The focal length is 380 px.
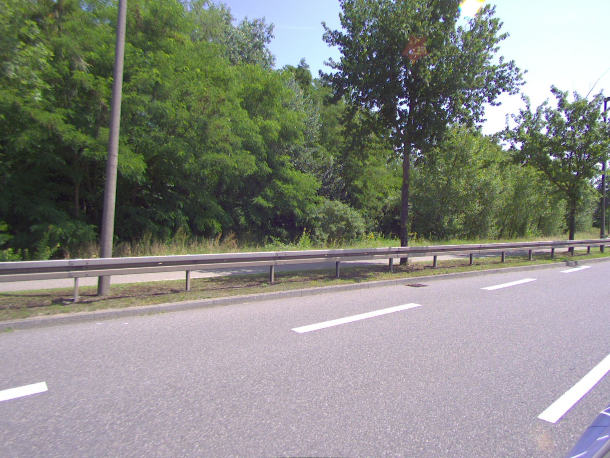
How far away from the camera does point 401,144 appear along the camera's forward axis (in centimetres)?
1299

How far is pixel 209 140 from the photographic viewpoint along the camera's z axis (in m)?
13.6

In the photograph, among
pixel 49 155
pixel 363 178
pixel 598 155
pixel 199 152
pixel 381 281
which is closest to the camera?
pixel 381 281

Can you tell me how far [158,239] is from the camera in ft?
46.4

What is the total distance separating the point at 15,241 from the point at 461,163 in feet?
75.9

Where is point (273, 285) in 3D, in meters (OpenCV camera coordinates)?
(-0.69, 1.21, 8.46)

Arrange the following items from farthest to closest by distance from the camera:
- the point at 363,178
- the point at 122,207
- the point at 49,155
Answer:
the point at 363,178 → the point at 122,207 → the point at 49,155

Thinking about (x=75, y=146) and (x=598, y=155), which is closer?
(x=75, y=146)

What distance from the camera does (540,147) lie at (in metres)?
17.5

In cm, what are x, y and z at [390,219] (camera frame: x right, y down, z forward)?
(541, -56, 2392)

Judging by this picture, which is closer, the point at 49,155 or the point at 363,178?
the point at 49,155

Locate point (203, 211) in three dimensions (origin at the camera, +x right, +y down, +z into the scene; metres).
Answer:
(-4.44, -0.74, 16.59)

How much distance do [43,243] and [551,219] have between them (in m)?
35.0

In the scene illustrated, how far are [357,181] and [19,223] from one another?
15533 millimetres

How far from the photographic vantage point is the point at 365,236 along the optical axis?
65.7 feet

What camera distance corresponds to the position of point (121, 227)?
14.4 m

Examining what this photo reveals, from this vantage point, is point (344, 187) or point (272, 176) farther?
point (344, 187)

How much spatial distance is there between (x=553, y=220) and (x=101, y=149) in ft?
113

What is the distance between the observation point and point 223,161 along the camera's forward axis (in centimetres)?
1503

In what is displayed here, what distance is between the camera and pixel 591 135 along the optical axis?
17314 mm

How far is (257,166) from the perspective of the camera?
17.5m

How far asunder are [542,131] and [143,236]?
1667 centimetres

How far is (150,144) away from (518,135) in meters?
17.8
